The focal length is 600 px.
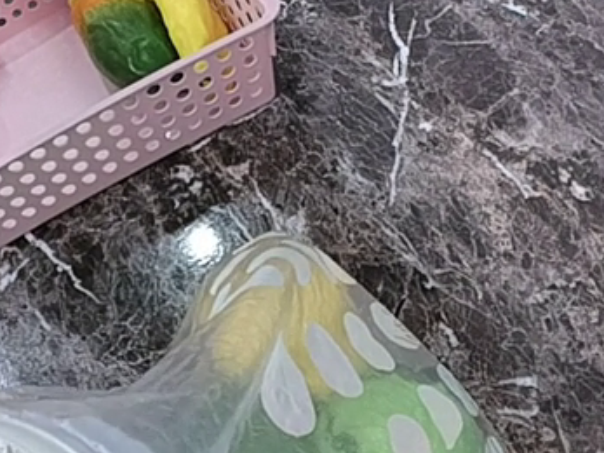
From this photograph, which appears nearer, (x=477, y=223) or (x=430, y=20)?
(x=477, y=223)

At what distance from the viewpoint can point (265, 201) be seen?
0.366 meters

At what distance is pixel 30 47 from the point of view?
0.438 meters

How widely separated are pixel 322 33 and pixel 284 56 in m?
0.035

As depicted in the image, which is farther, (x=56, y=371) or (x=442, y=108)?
(x=442, y=108)

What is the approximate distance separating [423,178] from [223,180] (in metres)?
0.125

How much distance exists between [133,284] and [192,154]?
9.5 cm

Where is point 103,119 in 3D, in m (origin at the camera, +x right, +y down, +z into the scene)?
(-0.108, -0.060, 0.314)

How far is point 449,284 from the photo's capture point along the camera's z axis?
0.337 m

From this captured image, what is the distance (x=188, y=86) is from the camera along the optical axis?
331 millimetres

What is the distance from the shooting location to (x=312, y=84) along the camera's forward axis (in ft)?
1.322

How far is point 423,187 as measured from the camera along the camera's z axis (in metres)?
0.364

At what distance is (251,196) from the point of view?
36.8 cm

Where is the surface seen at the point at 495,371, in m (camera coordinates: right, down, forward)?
(0.109, 0.078, 0.314)

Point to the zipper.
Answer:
[44, 438]

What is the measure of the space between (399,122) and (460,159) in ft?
0.152

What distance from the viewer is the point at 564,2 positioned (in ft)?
1.408

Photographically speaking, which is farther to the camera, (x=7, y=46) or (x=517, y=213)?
(x=7, y=46)
